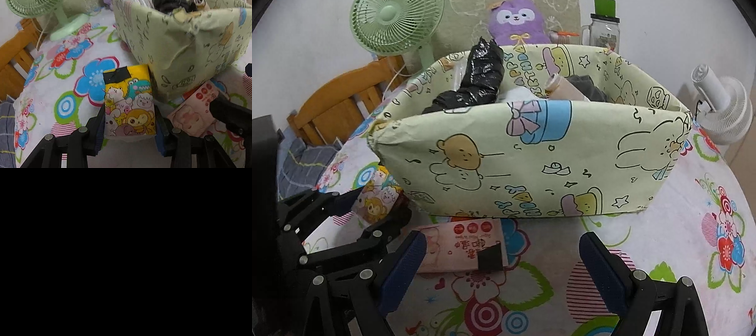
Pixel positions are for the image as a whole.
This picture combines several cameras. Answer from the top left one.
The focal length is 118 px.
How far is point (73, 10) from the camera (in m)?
0.428
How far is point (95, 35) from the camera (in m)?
0.274
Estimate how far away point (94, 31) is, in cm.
29.0
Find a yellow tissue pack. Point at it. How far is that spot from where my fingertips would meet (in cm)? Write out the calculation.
Where the fingertips would meet: pixel (127, 107), depth ≈ 13.1 cm
Yellow tissue pack: pixel (129, 102), depth ≈ 10.4 cm
Ahead = object depth − fingertip depth = 10.4 − 13.1 = -2.7 cm
Right of the fingertips ≈ 0.1 cm
Down from the fingertips ≈ -1.2 cm
Distance = √(ahead² + right² + down²) = √((-2.7)² + 0.1² + (-1.2)²) = 3.0 cm
